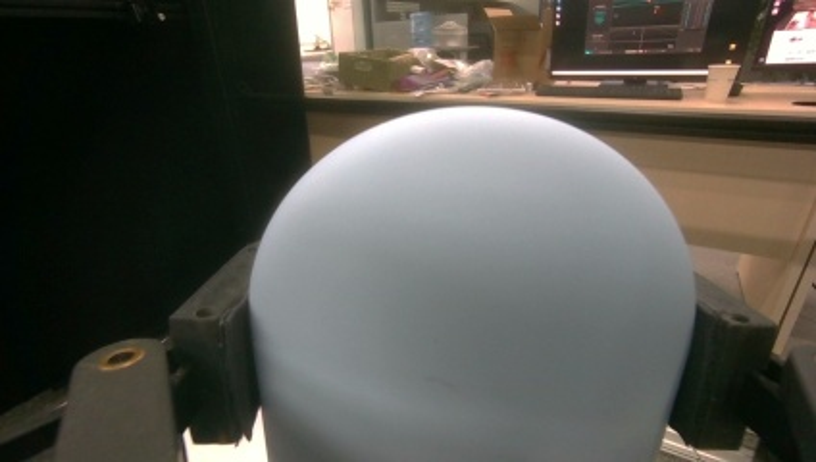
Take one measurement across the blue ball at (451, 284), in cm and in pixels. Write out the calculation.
Real size ≈ 7.7 cm
Edge pixels: (251, 284), (693, 284)
Size in the image = 693 − 251 = 442 px
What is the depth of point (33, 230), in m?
0.958
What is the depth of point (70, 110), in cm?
97.6
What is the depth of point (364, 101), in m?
1.103
